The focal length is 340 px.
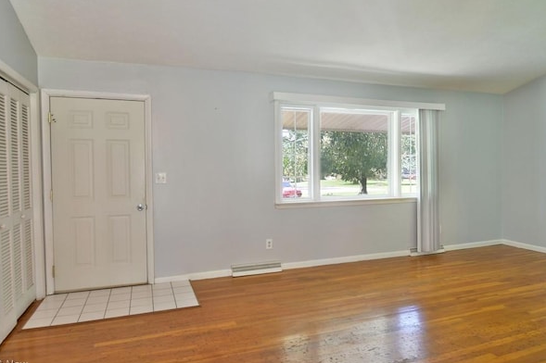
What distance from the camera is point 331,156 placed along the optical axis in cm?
453

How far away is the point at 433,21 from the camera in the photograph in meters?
3.21

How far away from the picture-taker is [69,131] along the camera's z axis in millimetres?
3423

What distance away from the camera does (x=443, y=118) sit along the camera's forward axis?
502 centimetres

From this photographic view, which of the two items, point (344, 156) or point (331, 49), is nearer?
point (331, 49)

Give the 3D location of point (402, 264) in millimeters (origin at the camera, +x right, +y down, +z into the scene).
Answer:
(1700, 1086, 4429)

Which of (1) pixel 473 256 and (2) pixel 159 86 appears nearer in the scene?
(2) pixel 159 86

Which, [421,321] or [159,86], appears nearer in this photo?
[421,321]

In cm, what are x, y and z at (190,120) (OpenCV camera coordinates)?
(-93, -69, 381)

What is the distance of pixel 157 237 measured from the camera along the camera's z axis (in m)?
3.73

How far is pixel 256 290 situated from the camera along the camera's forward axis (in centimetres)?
352

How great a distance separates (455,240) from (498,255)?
0.57m

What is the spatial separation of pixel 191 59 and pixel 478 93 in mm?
4404

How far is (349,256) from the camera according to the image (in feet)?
14.9

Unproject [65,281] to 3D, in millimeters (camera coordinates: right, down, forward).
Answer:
(-2118, 1016, 3455)

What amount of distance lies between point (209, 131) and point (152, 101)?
69cm

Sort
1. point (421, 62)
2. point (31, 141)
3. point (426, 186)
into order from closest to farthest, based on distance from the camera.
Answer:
point (31, 141)
point (421, 62)
point (426, 186)

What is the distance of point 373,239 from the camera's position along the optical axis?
4681 mm

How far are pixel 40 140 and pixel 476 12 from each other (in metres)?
4.33

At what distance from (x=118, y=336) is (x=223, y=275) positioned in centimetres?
151

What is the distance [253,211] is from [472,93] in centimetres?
390

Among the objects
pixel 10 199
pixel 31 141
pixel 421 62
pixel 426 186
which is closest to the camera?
pixel 10 199

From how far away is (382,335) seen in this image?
2.57m
